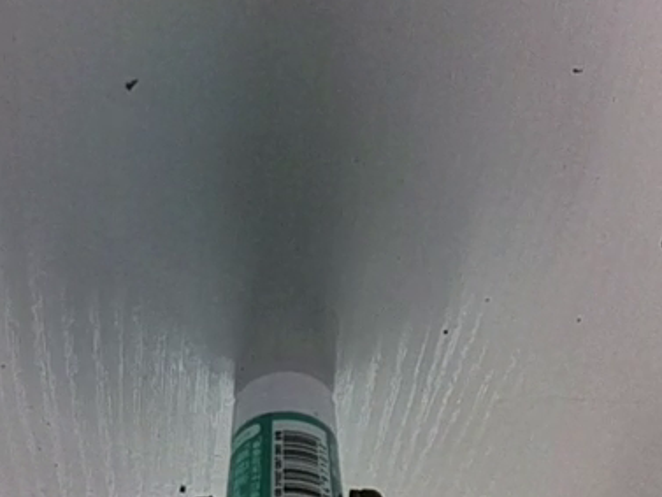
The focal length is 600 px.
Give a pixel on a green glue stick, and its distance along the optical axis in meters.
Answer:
[285, 471], 0.089 meters

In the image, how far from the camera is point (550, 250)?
111mm

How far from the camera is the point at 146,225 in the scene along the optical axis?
3.98 inches

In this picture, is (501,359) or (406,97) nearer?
(406,97)

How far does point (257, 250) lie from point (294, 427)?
0.03 metres

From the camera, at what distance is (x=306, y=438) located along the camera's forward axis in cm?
9.7

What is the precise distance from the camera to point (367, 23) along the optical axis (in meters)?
0.09

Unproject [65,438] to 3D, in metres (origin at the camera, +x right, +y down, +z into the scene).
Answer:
(-0.057, 0.042, 0.119)

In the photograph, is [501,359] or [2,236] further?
[501,359]

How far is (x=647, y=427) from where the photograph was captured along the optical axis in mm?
137

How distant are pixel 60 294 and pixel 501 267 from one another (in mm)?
83

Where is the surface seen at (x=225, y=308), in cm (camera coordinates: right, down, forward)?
(-1.9, 1.1, 10.9)

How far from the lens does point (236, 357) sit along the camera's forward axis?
114 mm

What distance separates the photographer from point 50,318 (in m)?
0.11

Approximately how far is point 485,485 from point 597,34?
0.10m

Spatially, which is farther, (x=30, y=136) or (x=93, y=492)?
(x=93, y=492)

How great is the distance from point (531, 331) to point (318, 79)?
66 millimetres

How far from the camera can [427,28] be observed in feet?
0.30
